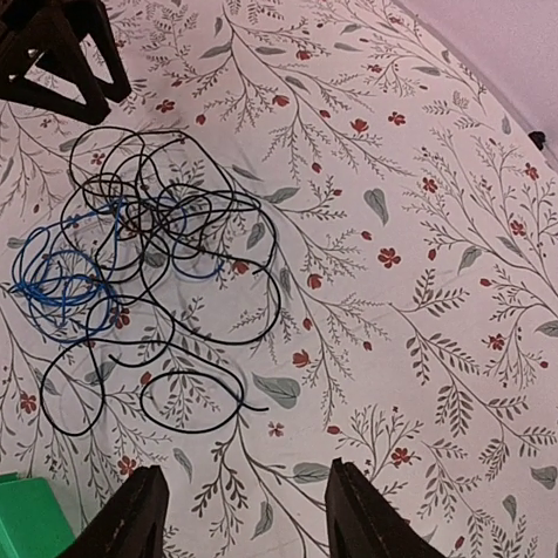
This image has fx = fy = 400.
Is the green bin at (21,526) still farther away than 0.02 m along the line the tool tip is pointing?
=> yes
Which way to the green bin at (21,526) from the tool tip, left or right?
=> From what I can see, left.
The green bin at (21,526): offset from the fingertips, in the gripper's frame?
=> Move 0.122 m left, 0.111 m down and 0.034 m forward.
